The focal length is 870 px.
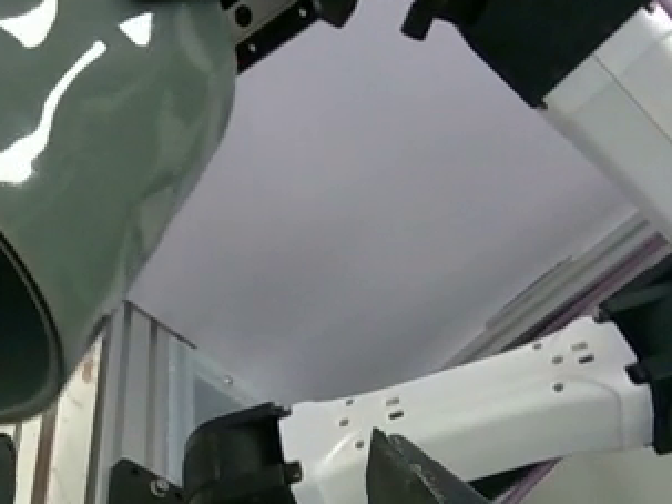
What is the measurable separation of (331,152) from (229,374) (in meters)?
0.248

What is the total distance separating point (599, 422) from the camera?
1.491ft

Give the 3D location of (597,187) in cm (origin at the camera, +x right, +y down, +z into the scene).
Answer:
(22.6, -5.4, 79.8)

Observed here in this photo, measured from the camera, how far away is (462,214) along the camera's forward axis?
78.4 centimetres

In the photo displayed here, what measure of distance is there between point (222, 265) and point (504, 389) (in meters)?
0.361

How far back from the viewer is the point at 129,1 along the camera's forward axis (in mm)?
162

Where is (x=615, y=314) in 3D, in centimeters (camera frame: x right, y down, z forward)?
(14.6, 3.4, 47.6)

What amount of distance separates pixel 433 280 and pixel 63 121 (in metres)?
0.691

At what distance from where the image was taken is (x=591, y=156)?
0.377 m

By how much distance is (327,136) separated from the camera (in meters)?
0.718

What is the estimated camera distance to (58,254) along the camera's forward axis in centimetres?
14.0

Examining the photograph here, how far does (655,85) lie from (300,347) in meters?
0.527

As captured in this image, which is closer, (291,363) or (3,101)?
(3,101)

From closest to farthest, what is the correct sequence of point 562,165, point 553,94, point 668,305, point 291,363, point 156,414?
point 553,94 < point 668,305 < point 156,414 < point 562,165 < point 291,363

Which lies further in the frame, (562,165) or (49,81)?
(562,165)

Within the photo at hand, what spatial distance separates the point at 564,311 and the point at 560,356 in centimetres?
35.4

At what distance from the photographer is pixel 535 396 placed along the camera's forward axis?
45.8cm

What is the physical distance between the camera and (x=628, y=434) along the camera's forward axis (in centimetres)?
45.7

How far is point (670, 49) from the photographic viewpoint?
0.347 metres

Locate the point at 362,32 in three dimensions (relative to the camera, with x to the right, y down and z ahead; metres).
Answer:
(0.018, -0.162, 0.675)

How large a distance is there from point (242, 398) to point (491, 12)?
57.6 centimetres

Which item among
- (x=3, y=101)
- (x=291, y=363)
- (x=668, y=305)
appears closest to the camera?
(x=3, y=101)

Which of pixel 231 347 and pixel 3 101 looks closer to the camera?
pixel 3 101
